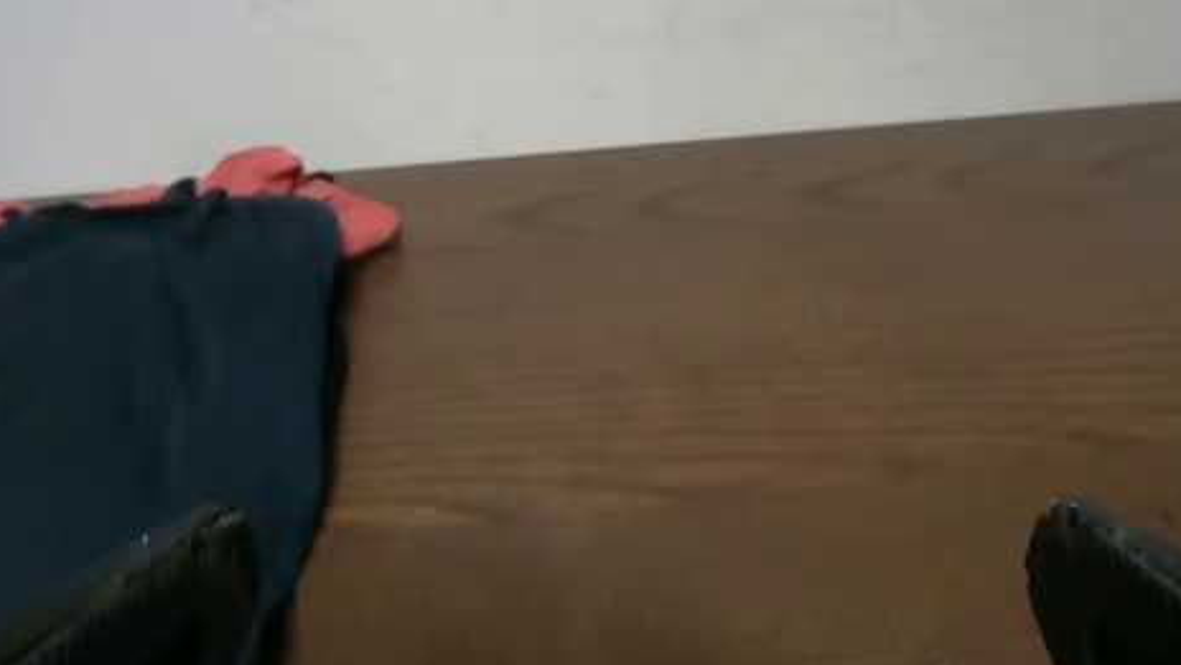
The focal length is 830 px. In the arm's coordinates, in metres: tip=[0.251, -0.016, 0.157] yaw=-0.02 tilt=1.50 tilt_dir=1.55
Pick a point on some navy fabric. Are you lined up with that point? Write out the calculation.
Navy fabric: pixel (75, 355)
Going straight down, the gripper lands: below the picture
Gap right in the picture ≈ -0.256 m
Gap up in the picture ≈ 0.226 m
Picture right, in the arm's axes = (cos(yaw), sin(yaw)) = (cos(-0.02), sin(-0.02)) = (1.000, -0.020)
Picture up, in the arm's axes = (-sin(yaw), cos(yaw)) = (0.020, 1.000)
Move = gap right × picture right + gap up × picture up = -0.256 × (1.000, -0.020) + 0.226 × (0.020, 1.000) = (-0.251, 0.231) m
Goal = tip + move = (0.251, -0.016) + (-0.251, 0.231) = (0.000, 0.215) m
Length of the move = √((-0.251)² + 0.231²) = 0.341 m
Lined up (within 0.02 m)? 0.341 ≥ 0.02, so no
